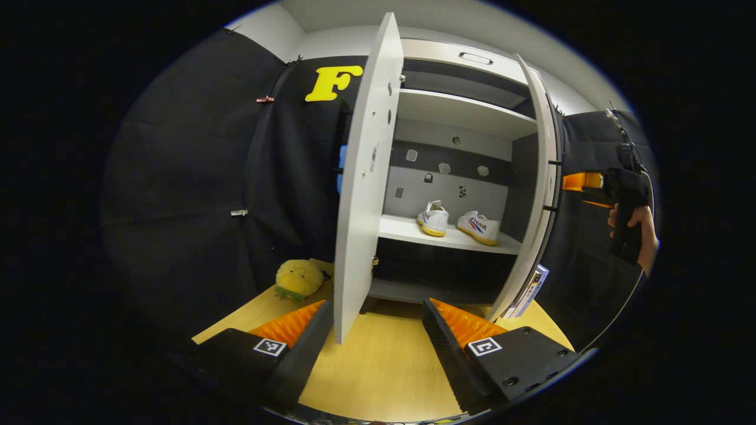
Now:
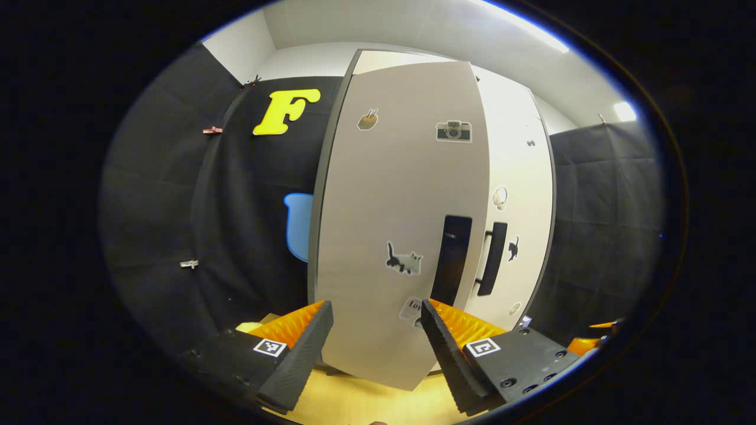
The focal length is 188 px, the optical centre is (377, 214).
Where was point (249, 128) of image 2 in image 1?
[300, 97]
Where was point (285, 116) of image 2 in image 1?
[333, 86]
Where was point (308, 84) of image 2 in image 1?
[348, 61]
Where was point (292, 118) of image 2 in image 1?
[340, 88]
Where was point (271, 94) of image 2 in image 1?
[318, 70]
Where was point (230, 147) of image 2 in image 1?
[283, 113]
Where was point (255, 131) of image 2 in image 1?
[307, 98]
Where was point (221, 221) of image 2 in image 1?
[274, 174]
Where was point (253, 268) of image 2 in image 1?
[302, 215]
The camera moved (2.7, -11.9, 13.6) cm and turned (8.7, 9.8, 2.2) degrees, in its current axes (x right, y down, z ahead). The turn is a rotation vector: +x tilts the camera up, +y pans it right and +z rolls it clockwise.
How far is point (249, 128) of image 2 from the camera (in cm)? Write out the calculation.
In image 1: (300, 97)
Lens distortion: too large to triangulate
Estimated depth: about 65.2 cm
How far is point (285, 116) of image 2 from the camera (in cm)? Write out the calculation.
In image 1: (333, 86)
Lens distortion: too large to triangulate
Estimated depth: about 68.5 cm
